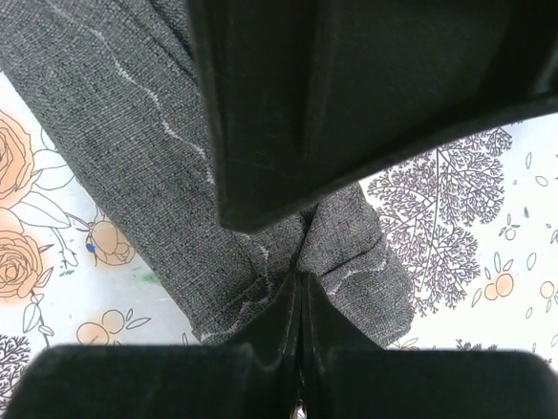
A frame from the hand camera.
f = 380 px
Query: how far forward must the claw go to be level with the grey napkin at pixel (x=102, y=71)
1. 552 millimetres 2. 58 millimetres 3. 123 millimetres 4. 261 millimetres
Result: 2. 58 millimetres
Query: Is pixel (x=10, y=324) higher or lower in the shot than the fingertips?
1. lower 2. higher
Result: 1. lower
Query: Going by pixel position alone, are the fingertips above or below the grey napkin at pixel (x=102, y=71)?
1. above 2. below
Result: 2. below
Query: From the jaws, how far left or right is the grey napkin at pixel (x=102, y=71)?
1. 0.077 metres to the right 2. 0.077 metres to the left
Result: 2. 0.077 metres to the left
